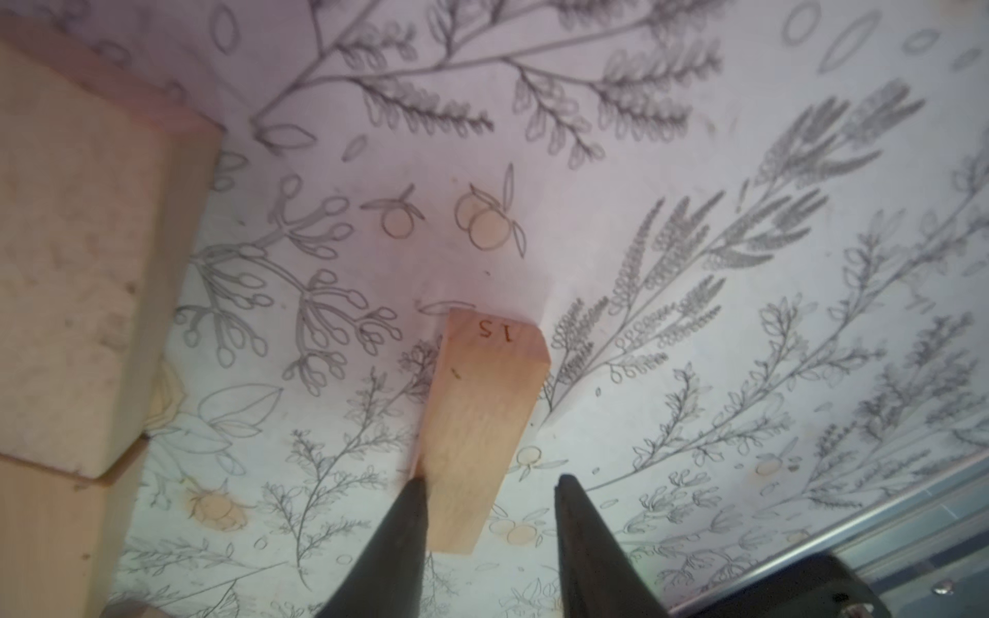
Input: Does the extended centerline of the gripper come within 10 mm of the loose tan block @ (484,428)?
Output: nope
